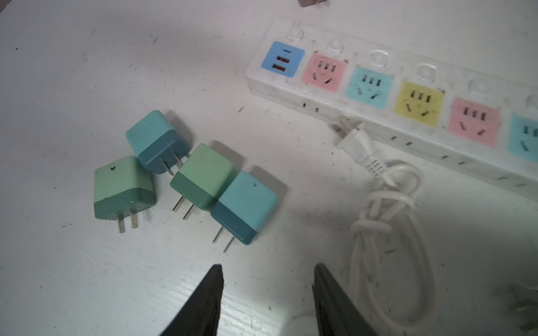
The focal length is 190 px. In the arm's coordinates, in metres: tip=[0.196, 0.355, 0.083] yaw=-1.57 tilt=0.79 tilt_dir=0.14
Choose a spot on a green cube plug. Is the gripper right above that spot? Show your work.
Green cube plug: at (203, 174)
Where the gripper would land: (277, 254)
Gap right in the picture: about -0.061 m
Gap up in the picture: about 0.062 m
Picture right, in the arm's axes = (cos(yaw), sin(yaw)) = (cos(-1.57), sin(-1.57)) = (0.001, -1.000)
Picture up, in the arm's axes = (-sin(yaw), cos(yaw)) = (1.000, 0.001)
Move = gap right * picture right + gap up * picture up = -0.061 * (0.001, -1.000) + 0.062 * (1.000, 0.001) = (0.062, 0.061) m
Goal = tip + move = (0.196, 0.355) + (0.062, 0.061) = (0.258, 0.416) m
Length of the move = sqrt(0.062^2 + 0.061^2) = 0.087 m
Lined up (within 0.02 m)? 0.087 >= 0.02, so no
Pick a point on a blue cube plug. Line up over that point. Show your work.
Blue cube plug: at (247, 203)
Where the gripper would land: (277, 254)
Gap right in the picture: about -0.022 m
Gap up in the picture: about 0.038 m
Picture right, in the arm's axes = (cos(yaw), sin(yaw)) = (cos(-1.57), sin(-1.57)) = (0.001, -1.000)
Picture up, in the arm's axes = (-sin(yaw), cos(yaw)) = (1.000, 0.001)
Move = gap right * picture right + gap up * picture up = -0.022 * (0.001, -1.000) + 0.038 * (1.000, 0.001) = (0.038, 0.022) m
Goal = tip + move = (0.196, 0.355) + (0.038, 0.022) = (0.234, 0.377) m
Length of the move = sqrt(0.038^2 + 0.022^2) = 0.044 m
Already lined up (within 0.02 m)? 0.044 >= 0.02, so no
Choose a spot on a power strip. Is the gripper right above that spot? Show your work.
Power strip: at (422, 146)
Where the gripper would land: (277, 254)
Gap right in the picture: about 0.126 m
Gap up in the picture: about 0.083 m
Picture right, in the arm's axes = (cos(yaw), sin(yaw)) = (cos(-1.57), sin(-1.57)) = (0.001, -1.000)
Picture up, in the arm's axes = (-sin(yaw), cos(yaw)) = (1.000, 0.001)
Move = gap right * picture right + gap up * picture up = 0.126 * (0.001, -1.000) + 0.083 * (1.000, 0.001) = (0.083, -0.126) m
Goal = tip + move = (0.196, 0.355) + (0.083, -0.126) = (0.279, 0.229) m
Length of the move = sqrt(0.083^2 + (-0.126)^2) = 0.151 m
Lined up (within 0.02 m)? 0.151 >= 0.02, so no
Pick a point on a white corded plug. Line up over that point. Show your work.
White corded plug: at (353, 139)
Where the gripper would land: (277, 254)
Gap right in the picture: about 0.069 m
Gap up in the picture: about 0.089 m
Picture right, in the arm's axes = (cos(yaw), sin(yaw)) = (cos(-1.57), sin(-1.57)) = (0.001, -1.000)
Picture up, in the arm's axes = (-sin(yaw), cos(yaw)) = (1.000, 0.001)
Move = gap right * picture right + gap up * picture up = 0.069 * (0.001, -1.000) + 0.089 * (1.000, 0.001) = (0.089, -0.069) m
Goal = tip + move = (0.196, 0.355) + (0.089, -0.069) = (0.285, 0.286) m
Length of the move = sqrt(0.089^2 + (-0.069)^2) = 0.113 m
Already lined up (within 0.02 m)? 0.113 >= 0.02, so no
